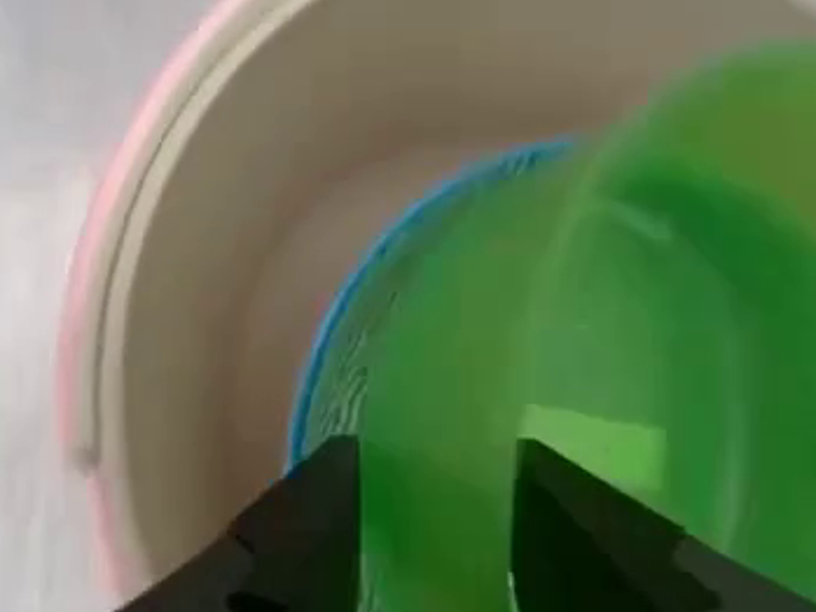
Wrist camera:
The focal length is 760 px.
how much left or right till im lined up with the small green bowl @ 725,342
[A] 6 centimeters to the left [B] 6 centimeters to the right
B

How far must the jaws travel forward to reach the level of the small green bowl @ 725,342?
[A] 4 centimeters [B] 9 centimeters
A

